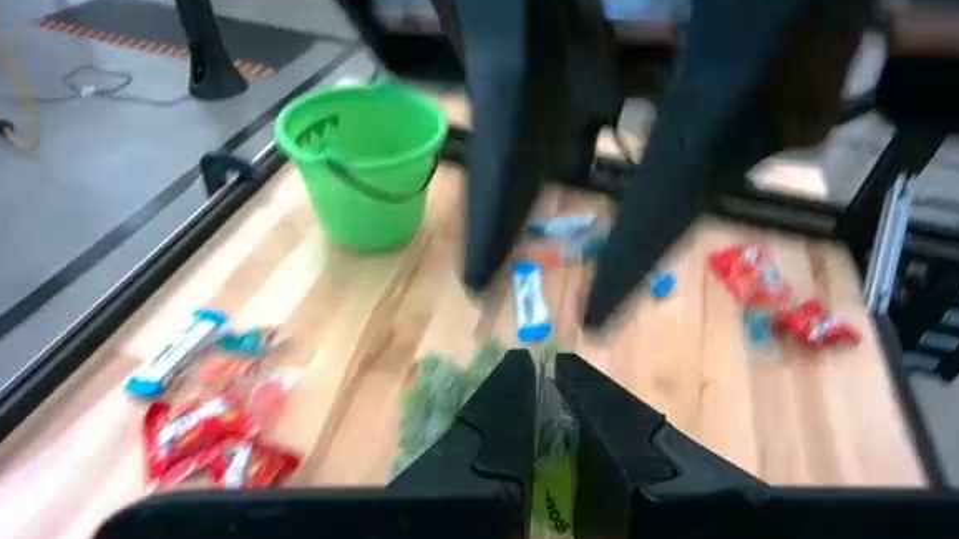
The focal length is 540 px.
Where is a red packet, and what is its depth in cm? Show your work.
Pixel: (817, 329)
Edge pixels: (790, 308), (847, 344)
Span in pixels = sqrt((847 - 790)^2 + (344 - 308)^2) = 67 px
Real span: about 6.6 cm
Distance from the camera = focal length * real span / span in pixels = 540 * 6.6 / 67 = 53.2 cm
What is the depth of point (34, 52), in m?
2.67
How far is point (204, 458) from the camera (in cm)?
40.5
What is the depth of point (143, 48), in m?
2.78
